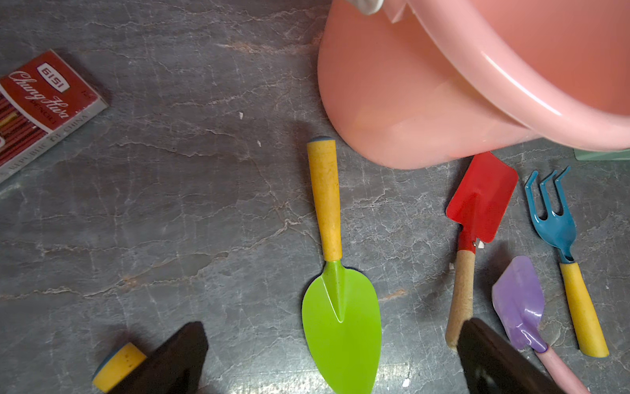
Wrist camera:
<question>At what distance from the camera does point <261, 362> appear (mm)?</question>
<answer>About 228mm from the camera.</answer>
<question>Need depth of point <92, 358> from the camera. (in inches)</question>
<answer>It's roughly 8.0in from the lens.</answer>
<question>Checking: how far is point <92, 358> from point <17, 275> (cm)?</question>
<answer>The distance is about 7.3cm.</answer>
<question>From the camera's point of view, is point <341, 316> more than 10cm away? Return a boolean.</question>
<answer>true</answer>
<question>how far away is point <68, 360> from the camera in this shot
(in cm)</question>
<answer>Looks like 19.9cm.</answer>
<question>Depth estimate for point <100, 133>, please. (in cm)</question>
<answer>I'd estimate 21.8cm.</answer>
